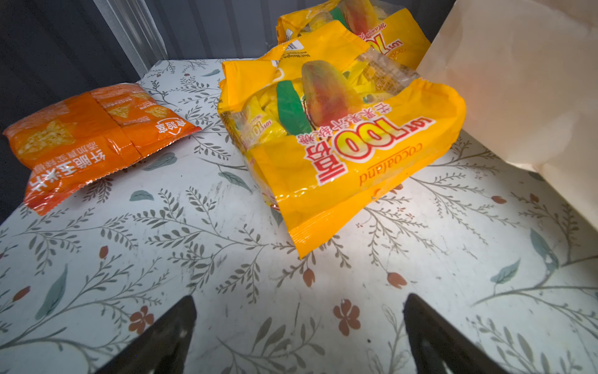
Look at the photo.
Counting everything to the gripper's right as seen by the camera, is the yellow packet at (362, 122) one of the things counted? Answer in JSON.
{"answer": "yes"}
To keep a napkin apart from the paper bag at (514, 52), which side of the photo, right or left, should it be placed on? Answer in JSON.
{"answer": "left"}
